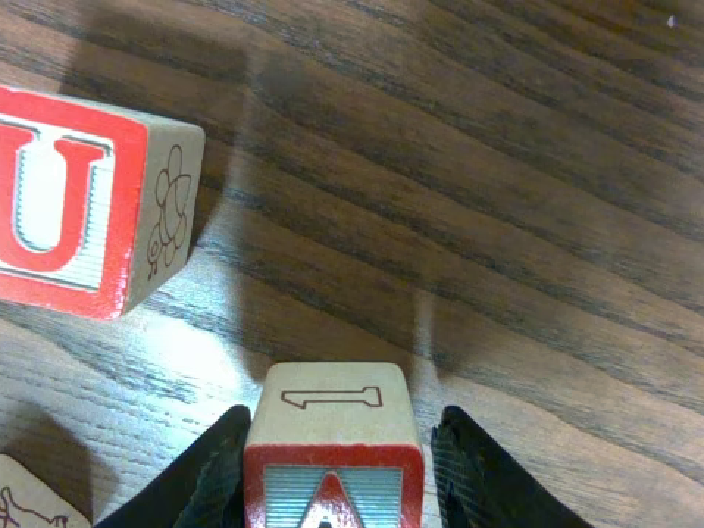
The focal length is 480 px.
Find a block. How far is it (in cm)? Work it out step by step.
Location: (60, 177)
Opposite edges: (32, 303), (70, 97)
Size in the image = √((70 - 32)² + (303 - 97)²) = 209 px
Actual size ≈ 3.0 cm
Distance = focal length · actual size / size in the image = 480 · 3.0 / 209 = 6.9 cm
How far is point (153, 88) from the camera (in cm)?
9.2
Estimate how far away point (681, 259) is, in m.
0.100
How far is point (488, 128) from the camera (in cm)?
9.4
